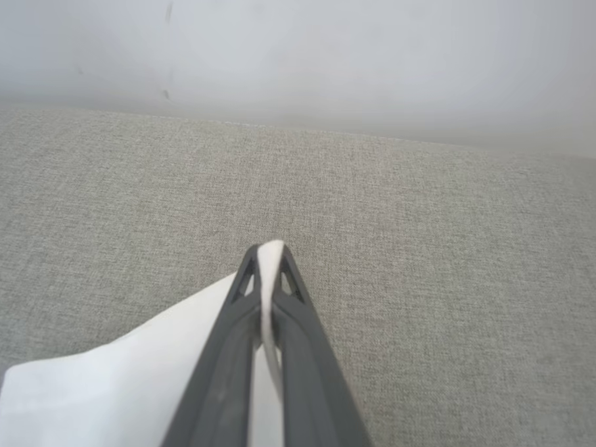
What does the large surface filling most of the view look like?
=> Grey, woven fabric-like surface
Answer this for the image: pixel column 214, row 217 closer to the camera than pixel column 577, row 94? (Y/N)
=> Y
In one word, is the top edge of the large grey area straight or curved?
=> Straight
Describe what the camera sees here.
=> A grey, fabric-textured surface fills most of the view, with a plain pale area above it. Dark gripper fingers reach in from the bottom, with a white strip between them and a piece of white, cloth-like material extending to the lower left.
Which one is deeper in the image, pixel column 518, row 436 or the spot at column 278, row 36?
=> the spot at column 278, row 36
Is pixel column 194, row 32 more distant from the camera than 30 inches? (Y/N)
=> N
